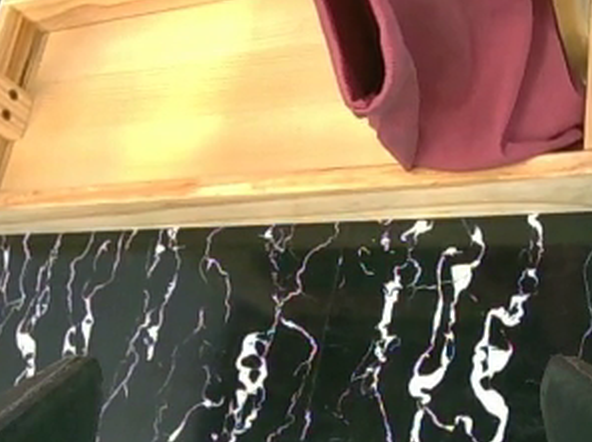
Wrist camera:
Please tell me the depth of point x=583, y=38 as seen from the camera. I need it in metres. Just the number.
0.468
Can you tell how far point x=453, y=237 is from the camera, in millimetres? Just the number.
524
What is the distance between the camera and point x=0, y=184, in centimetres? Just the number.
74.0
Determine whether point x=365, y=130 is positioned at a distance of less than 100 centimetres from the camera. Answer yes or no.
yes
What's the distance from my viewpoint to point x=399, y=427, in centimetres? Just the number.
48.6
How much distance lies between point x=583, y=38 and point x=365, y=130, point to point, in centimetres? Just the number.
17.5
